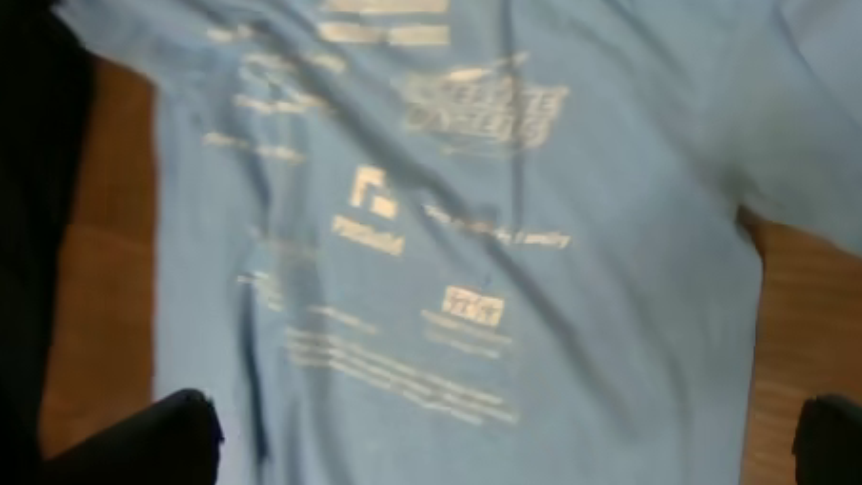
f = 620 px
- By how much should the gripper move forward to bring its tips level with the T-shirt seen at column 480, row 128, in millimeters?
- 288 mm
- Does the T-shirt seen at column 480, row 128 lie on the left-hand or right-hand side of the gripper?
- Left
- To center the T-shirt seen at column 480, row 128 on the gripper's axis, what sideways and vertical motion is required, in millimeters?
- Left: 18 mm, then down: 46 mm
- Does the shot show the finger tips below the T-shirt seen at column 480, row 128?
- Yes
